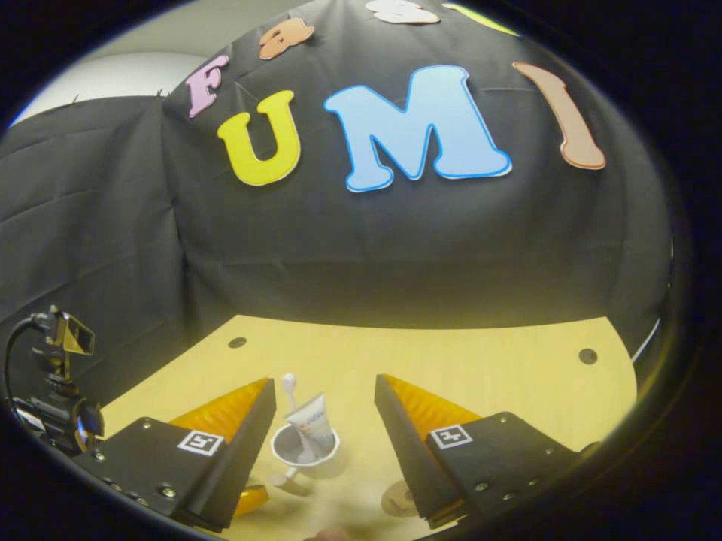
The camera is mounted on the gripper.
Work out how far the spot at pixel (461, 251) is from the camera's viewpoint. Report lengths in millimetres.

475 mm

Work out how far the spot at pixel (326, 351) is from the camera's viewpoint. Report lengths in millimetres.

512 mm

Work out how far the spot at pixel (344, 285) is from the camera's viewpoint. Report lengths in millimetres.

626 mm

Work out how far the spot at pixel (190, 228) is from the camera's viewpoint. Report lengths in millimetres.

794 mm

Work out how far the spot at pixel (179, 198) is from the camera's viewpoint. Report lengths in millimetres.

761 mm

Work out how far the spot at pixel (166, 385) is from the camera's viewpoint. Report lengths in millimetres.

374 mm

